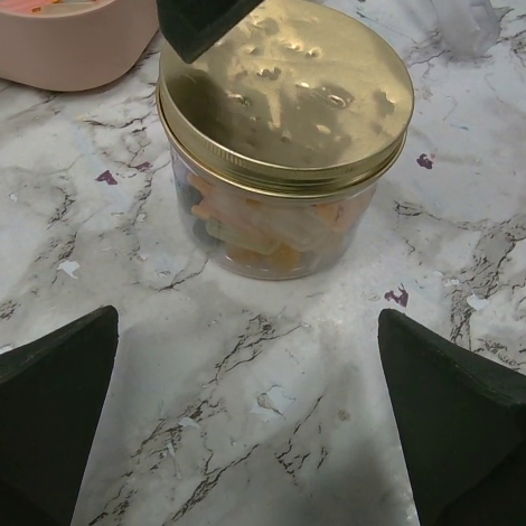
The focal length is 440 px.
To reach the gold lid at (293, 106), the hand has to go right.
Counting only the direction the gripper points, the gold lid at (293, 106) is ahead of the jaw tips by 41 mm.
